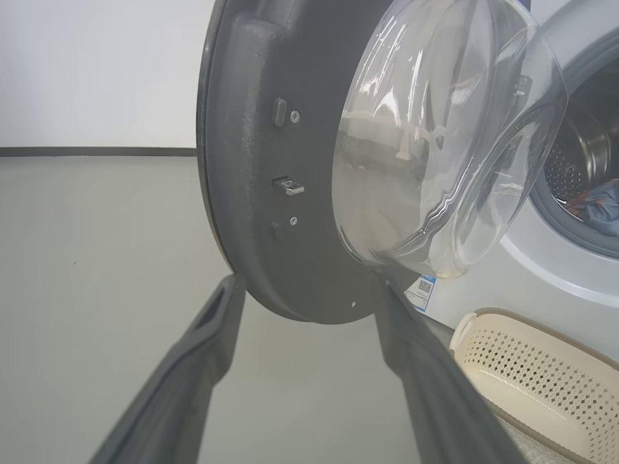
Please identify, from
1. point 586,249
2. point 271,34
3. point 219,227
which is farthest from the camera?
point 586,249

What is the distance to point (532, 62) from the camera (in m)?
0.27

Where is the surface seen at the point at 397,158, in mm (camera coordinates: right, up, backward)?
(69, 57, -244)

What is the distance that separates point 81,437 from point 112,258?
49.7cm

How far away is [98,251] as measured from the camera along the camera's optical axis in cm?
90.1

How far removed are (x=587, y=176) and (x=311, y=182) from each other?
31.19 inches

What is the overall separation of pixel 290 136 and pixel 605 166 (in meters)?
0.84

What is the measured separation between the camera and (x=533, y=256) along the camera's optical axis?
545mm

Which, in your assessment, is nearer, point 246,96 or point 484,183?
point 246,96

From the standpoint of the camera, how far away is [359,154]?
0.814ft

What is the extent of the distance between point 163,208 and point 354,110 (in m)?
1.07

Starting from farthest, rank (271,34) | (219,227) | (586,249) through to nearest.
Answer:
1. (586,249)
2. (219,227)
3. (271,34)

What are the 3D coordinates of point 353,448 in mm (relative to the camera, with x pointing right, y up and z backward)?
(71, -345, -498)

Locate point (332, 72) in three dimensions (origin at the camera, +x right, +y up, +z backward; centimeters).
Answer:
(1.6, 10.8, -20.8)

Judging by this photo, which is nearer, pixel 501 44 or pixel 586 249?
pixel 501 44

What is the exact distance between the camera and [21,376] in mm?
565

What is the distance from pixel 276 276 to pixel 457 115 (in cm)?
19.5

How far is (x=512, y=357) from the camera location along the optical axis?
0.60 m

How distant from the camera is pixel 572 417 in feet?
1.77

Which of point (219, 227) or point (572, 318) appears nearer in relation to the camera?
point (219, 227)

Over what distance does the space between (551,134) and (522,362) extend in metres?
0.47

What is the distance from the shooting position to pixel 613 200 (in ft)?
1.69

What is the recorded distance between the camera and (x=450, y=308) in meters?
0.68
